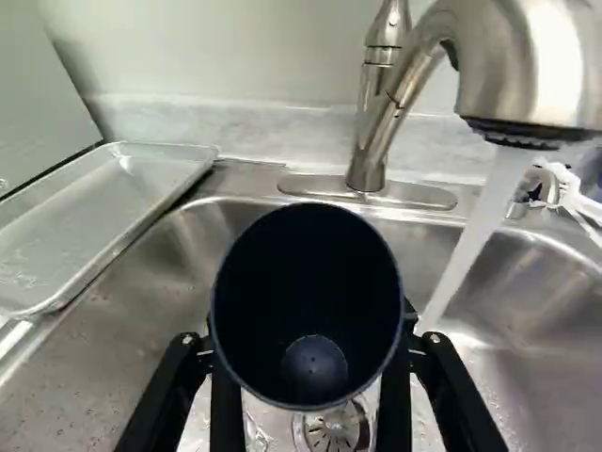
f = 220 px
Q1. From this vantage point, how far off is the spot at (245, 137)?
[A] 695 mm
[B] 398 mm
A1. [B] 398 mm

Q2. distance from camera to the faucet at (537, 67)?
[A] 69 mm
[B] 44 mm
A2. [A] 69 mm

Q3. Looking at this photo, what's the depth of the metal tray at (93, 216)?
[A] 300 mm
[B] 1948 mm
[C] 1044 mm
[D] 559 mm
A3. [A] 300 mm

Q4. how far is it the faucet at (537, 67) to the dark cup at (307, 282)
[A] 67 mm
[B] 291 mm
[C] 140 mm
A4. [C] 140 mm

Q5. Depth of the drain at (333, 429) from the viewer?
[A] 621 mm
[B] 308 mm
[C] 1250 mm
A5. [B] 308 mm

Q6. Can you tell if the spot at (166, 75) is more than 200 mm away from the camera?
[A] No
[B] Yes
A6. [B] Yes

Q7. What's the depth to the dark cup at (307, 282)?
[A] 151 mm
[B] 251 mm
[C] 417 mm
[D] 91 mm
A7. [A] 151 mm

Q8. how far is the metal tray at (93, 216) from the spot at (93, 345) in real life
[A] 116 mm
[B] 79 mm
[C] 53 mm
[D] 171 mm
A8. [D] 171 mm

